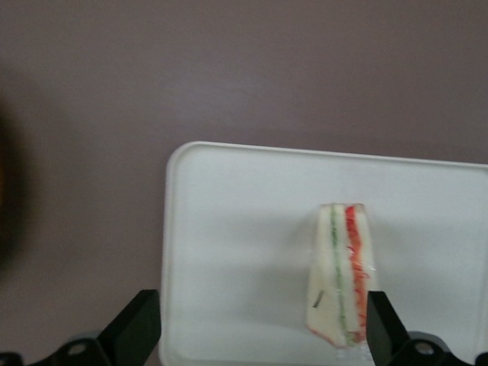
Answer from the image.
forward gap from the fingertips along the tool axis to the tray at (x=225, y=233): 21.7 cm
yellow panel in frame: false
